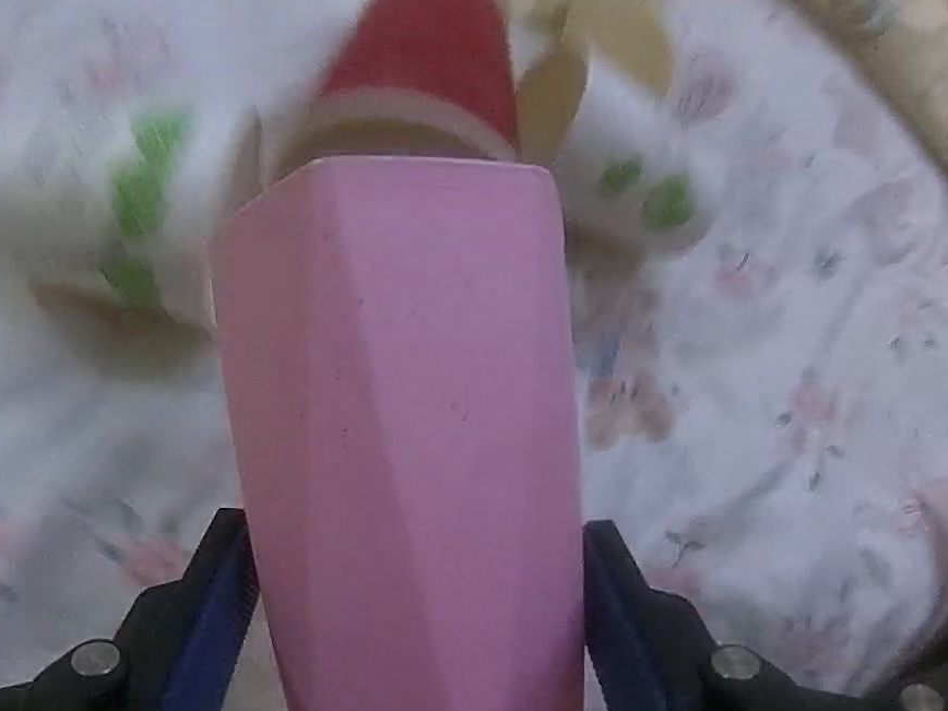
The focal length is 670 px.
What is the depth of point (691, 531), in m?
0.242
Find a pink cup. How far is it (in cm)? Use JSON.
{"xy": [394, 336], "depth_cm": 8.9}
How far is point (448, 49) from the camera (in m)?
0.220
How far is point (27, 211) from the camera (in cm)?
18.2
